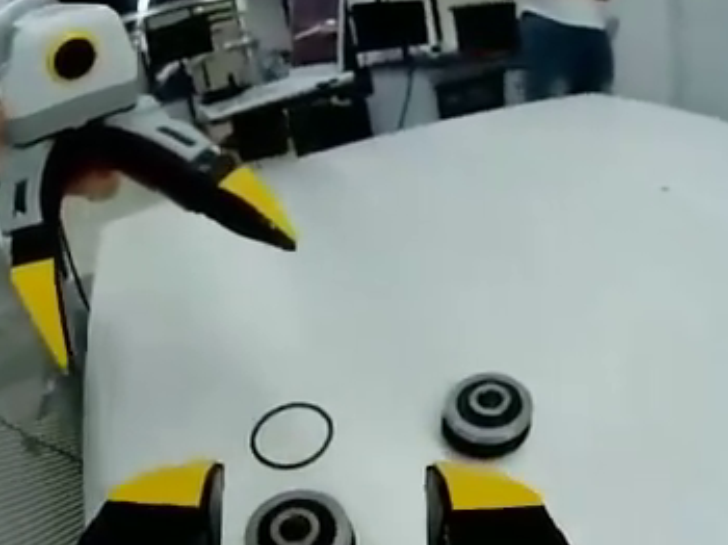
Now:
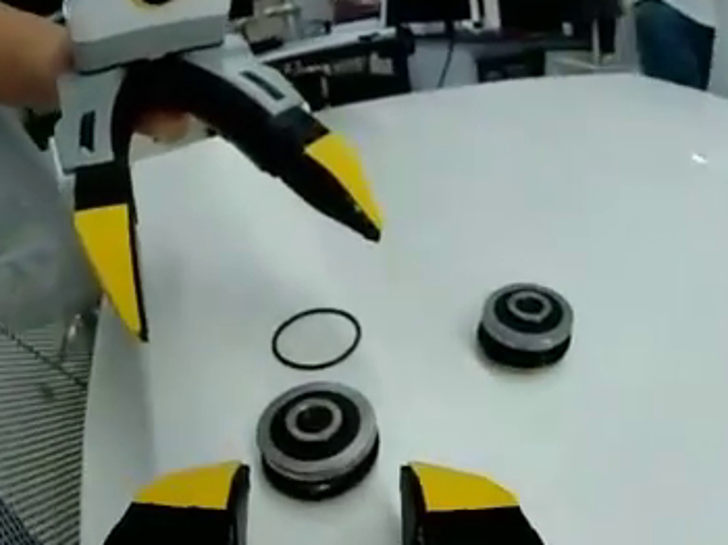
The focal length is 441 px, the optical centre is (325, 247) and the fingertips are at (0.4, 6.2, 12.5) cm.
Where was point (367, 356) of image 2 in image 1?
[339, 447]
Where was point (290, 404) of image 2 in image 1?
[272, 513]
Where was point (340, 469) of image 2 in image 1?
out of view
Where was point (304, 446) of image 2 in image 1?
out of view
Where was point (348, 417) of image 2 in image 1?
[325, 525]
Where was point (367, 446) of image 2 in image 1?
out of view
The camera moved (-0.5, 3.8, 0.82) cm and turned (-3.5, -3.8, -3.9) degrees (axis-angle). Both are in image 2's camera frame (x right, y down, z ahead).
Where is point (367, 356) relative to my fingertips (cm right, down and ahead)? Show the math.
Match in image 1: (339, 447)
Lens distortion: too large to triangulate
Depth by eye ≈ 19.1 cm
Right of the camera ≈ 1.9 cm
Down from the camera ≈ 4.9 cm
From the fingertips = (right, down, depth) - fingertips = (1.9, 4.9, 19.1) - (0.4, 6.2, 12.5) = (1.5, -1.3, 6.6) cm
Between the fingers? no
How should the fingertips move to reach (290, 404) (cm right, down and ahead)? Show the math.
Match in image 1: (272, 513)
Lens distortion: too large to triangulate
Depth by eye ≈ 14.9 cm
Right of the camera ≈ -1.2 cm
Down from the camera ≈ 5.6 cm
From the fingertips = (right, down, depth) - fingertips = (-1.2, 5.6, 14.9) - (0.4, 6.2, 12.5) = (-1.6, -0.6, 2.4) cm
Between the fingers? no
